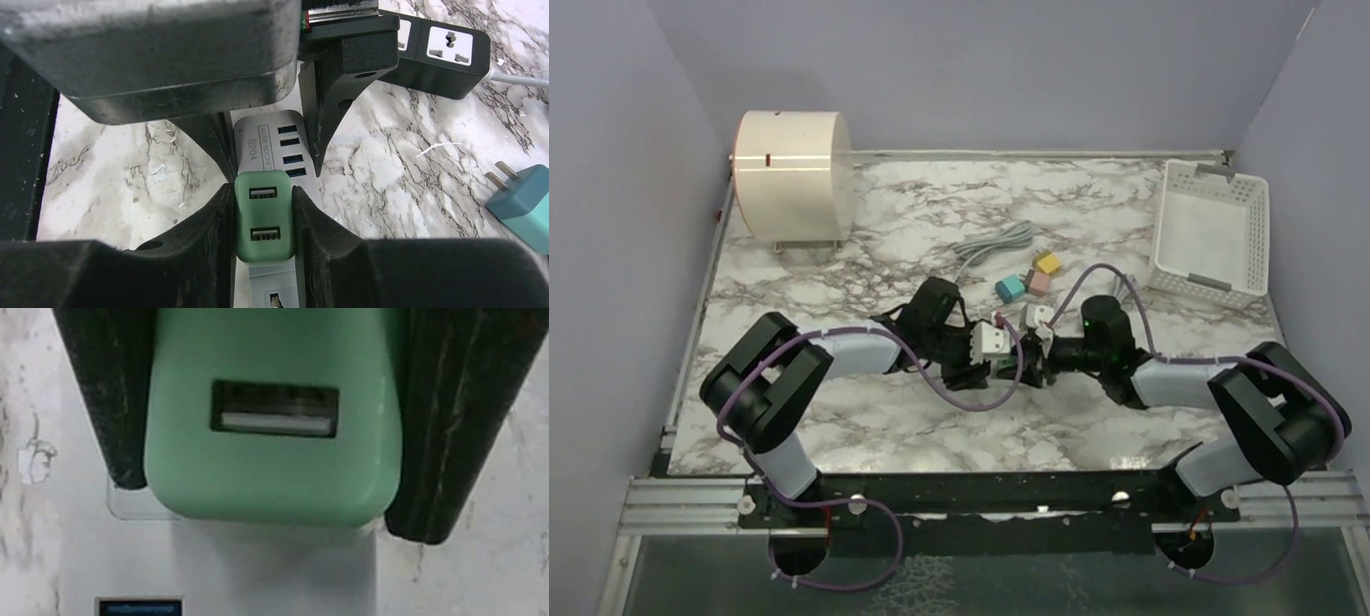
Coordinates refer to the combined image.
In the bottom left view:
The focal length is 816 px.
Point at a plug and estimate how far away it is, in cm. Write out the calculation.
Location: (277, 323)
Edge pixels: (156, 319), (405, 334)
Size in the image = sqrt((405 - 156)^2 + (334 - 319)^2) = 249 px
True size ≈ 2.5 cm
Depth = focal length * true size / size in the image = 816 * 2.5 / 249 = 8.2 cm
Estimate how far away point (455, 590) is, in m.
0.16
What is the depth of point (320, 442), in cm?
7.9
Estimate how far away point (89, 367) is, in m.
0.08
